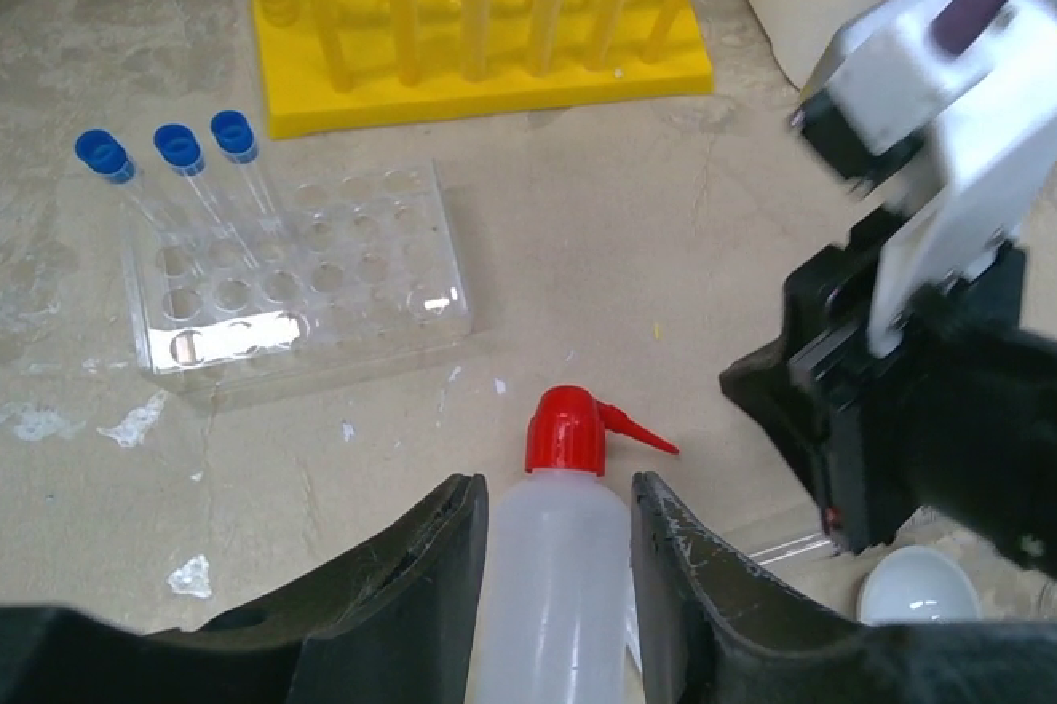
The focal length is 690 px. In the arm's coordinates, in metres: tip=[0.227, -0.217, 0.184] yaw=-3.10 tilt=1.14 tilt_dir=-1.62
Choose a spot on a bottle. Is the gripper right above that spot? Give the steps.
Bottle: at (556, 588)
Going straight down, the gripper lands at: (508, 523)
Gap right in the image ≈ 0.018 m
Gap up in the image ≈ -0.024 m
Image right, in the arm's axes = (cos(yaw), sin(yaw)) = (cos(-3.10), sin(-3.10)) = (-0.999, -0.042)
Image up, in the arm's axes = (-sin(yaw), cos(yaw)) = (0.042, -0.999)
Move = gap right × image right + gap up × image up = 0.018 × (-0.999, -0.042) + (-0.024) × (0.042, -0.999) = (-0.019, 0.023) m
Goal = tip + move = (0.227, -0.217) + (-0.019, 0.023) = (0.208, -0.194) m
Length of the move = √((-0.019)² + 0.023²) = 0.030 m
Lined up (within 0.02 m)? 0.030 ≥ 0.02, so no
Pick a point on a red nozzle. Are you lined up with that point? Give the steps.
Red nozzle: at (570, 422)
Going straight down, the gripper lands at: (508, 523)
Gap right in the image ≈ 0.024 m
Gap up in the image ≈ 0.042 m
Image right, in the arm's axes = (cos(yaw), sin(yaw)) = (cos(-3.10), sin(-3.10)) = (-0.999, -0.042)
Image up, in the arm's axes = (-sin(yaw), cos(yaw)) = (0.042, -0.999)
Move = gap right × image right + gap up × image up = 0.024 × (-0.999, -0.042) + 0.042 × (0.042, -0.999) = (-0.022, -0.043) m
Goal = tip + move = (0.227, -0.217) + (-0.022, -0.043) = (0.205, -0.260) m
Length of the move = √((-0.022)² + (-0.043)²) = 0.048 m
Lined up (within 0.02 m)? 0.048 ≥ 0.02, so no
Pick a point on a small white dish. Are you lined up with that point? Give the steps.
Small white dish: at (918, 589)
Going straight down, the gripper lands at: (508, 523)
Gap right in the image ≈ 0.198 m
Gap up in the image ≈ -0.025 m
Image right, in the arm's axes = (cos(yaw), sin(yaw)) = (cos(-3.10), sin(-3.10)) = (-0.999, -0.042)
Image up, in the arm's axes = (-sin(yaw), cos(yaw)) = (0.042, -0.999)
Move = gap right × image right + gap up × image up = 0.198 × (-0.999, -0.042) + (-0.025) × (0.042, -0.999) = (-0.199, 0.017) m
Goal = tip + move = (0.227, -0.217) + (-0.199, 0.017) = (0.028, -0.200) m
Length of the move = √((-0.199)² + 0.017²) = 0.200 m
Lined up (within 0.02 m)? 0.200 ≥ 0.02, so no
